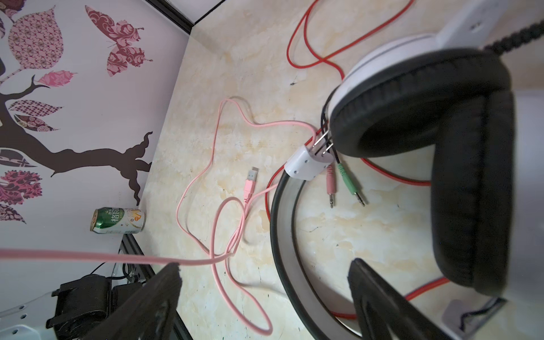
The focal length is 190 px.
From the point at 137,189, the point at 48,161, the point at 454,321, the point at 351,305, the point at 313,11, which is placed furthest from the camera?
the point at 137,189

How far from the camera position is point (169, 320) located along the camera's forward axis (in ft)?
0.277

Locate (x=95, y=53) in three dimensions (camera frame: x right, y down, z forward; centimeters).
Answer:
(-50.6, -30.3, 57.2)

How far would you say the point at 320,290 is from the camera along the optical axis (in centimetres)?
19.9

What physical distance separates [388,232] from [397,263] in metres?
0.023

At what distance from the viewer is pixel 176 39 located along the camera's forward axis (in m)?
0.723

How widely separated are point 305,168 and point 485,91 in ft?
0.415

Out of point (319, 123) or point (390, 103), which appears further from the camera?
point (319, 123)

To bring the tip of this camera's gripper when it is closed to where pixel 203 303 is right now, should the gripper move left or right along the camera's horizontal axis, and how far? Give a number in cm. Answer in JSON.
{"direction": "left", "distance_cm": 9.9}

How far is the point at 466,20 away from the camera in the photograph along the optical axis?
0.091 m

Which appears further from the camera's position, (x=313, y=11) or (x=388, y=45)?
(x=313, y=11)

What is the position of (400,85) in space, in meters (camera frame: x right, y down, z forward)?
(0.075, -0.039, 0.105)

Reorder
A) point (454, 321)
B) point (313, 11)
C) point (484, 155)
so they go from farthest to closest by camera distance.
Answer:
point (313, 11) → point (454, 321) → point (484, 155)

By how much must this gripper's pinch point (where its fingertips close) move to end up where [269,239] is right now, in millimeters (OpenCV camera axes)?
(8, 48, 163)

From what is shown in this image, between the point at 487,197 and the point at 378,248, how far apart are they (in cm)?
11.8

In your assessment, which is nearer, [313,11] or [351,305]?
[351,305]

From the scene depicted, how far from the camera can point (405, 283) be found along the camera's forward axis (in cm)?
15.7

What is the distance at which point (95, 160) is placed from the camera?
0.600 meters

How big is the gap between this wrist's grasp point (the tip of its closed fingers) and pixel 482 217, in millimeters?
94

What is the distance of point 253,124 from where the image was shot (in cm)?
32.4

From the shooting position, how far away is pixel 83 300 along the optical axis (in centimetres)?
33.7

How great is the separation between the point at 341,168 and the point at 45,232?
0.800m

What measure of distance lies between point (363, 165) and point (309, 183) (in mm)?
64

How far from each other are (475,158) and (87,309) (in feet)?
1.718

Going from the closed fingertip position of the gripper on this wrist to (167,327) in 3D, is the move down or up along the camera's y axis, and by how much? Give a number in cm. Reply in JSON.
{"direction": "down", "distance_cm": 1.8}

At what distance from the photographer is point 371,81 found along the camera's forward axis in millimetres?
115

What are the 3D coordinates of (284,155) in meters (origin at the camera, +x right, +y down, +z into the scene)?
(0.030, -0.007, 0.273)
